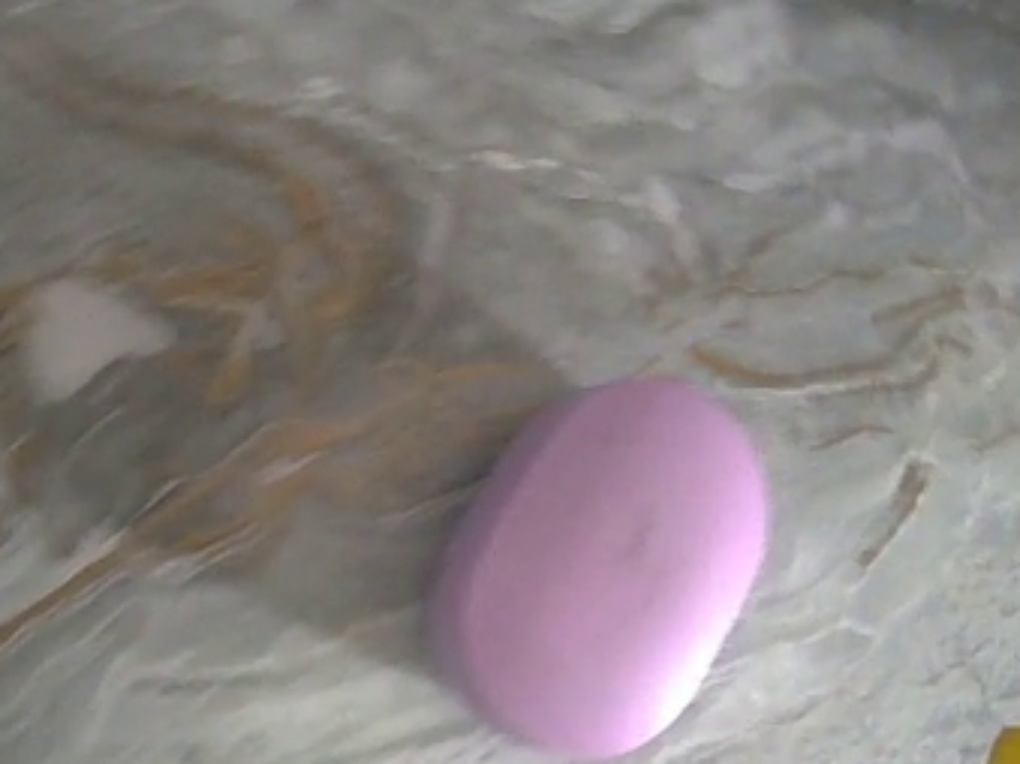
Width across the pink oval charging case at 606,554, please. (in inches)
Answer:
Roughly 1.7 inches.
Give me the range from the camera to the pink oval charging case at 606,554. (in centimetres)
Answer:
Around 17.3 centimetres.
